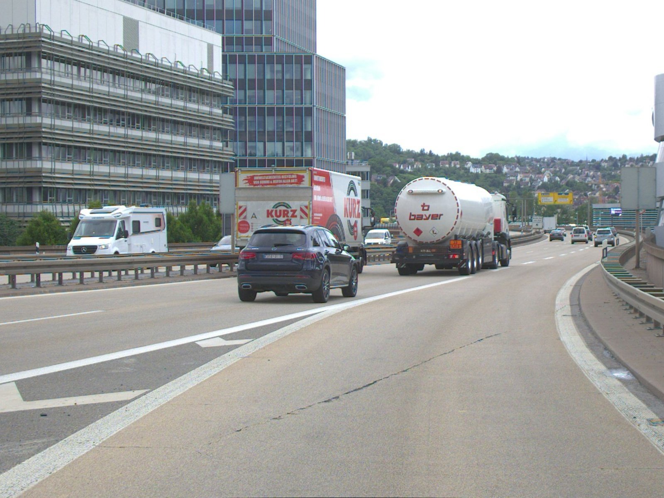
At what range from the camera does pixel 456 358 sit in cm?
1754

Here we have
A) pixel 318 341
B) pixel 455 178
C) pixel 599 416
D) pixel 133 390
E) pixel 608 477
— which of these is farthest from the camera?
pixel 455 178

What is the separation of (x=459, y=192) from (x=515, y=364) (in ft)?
101

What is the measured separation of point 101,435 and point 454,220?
37.5m

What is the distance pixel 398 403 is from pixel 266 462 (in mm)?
3620

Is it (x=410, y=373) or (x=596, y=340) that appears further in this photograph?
(x=596, y=340)

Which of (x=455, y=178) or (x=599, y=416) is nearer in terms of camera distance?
(x=599, y=416)

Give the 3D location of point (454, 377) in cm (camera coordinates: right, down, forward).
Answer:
(133, 139, 1546)

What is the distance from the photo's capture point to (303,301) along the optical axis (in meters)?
29.6

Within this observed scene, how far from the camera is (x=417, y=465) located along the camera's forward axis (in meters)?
9.59

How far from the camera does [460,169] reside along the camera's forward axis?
1875 inches

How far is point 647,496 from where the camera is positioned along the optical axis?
8.63m

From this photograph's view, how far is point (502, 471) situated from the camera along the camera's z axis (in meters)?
9.44

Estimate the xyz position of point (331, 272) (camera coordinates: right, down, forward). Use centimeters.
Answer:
(-1, 49, 2950)

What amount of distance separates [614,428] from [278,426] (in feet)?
9.03

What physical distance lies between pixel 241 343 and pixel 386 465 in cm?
974

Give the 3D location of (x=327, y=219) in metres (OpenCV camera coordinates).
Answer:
(-0.14, -0.93, 45.25)

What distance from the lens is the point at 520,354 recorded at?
724 inches

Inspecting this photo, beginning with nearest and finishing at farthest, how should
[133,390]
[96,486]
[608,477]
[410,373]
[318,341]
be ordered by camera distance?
[96,486] → [608,477] → [133,390] → [410,373] → [318,341]

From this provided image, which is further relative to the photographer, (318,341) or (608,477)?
(318,341)

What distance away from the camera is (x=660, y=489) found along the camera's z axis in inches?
347

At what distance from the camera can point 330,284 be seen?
96.8ft

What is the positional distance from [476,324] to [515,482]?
1453 centimetres
